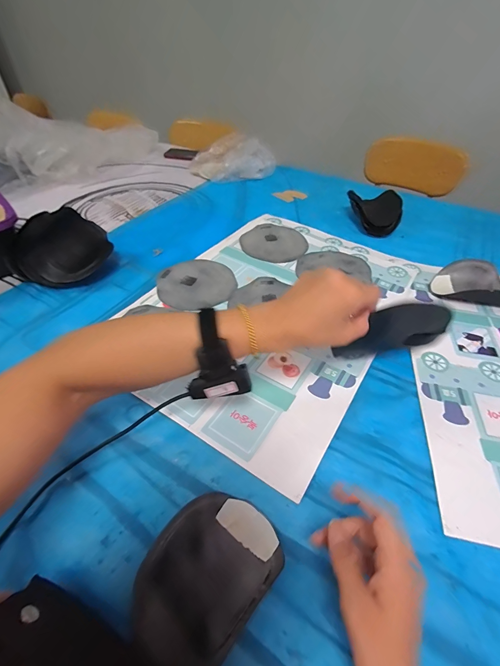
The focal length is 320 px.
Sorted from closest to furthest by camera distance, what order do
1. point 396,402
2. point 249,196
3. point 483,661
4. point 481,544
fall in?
1. point 483,661
2. point 481,544
3. point 396,402
4. point 249,196

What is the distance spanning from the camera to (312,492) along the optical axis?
1.150ft

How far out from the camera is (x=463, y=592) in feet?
0.945

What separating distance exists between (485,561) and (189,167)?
120.8 centimetres

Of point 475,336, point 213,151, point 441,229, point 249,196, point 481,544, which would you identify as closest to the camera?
point 481,544

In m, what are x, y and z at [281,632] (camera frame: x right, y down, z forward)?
(0.028, 0.264, 0.273)

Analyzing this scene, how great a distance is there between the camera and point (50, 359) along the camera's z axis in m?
0.272

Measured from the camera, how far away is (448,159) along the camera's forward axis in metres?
1.202

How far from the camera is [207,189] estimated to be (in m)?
0.968

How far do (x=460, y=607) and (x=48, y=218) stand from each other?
30.91 inches

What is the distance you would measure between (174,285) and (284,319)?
352 mm

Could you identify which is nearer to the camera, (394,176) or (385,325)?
(385,325)

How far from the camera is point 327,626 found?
27.3 cm

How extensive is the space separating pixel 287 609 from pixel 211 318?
28.0 cm

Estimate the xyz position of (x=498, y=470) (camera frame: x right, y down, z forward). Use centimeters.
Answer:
(29.3, 16.3, 37.0)

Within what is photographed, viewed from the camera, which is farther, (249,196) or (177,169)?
(177,169)

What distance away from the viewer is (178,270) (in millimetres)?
638

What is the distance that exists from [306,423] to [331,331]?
14.4cm

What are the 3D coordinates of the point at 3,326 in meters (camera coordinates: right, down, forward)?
(-0.408, -0.010, 0.527)

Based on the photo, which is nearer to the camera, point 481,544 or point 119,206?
point 481,544

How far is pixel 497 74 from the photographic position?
1235mm

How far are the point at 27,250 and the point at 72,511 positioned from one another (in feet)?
1.484

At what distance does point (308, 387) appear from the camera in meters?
0.448
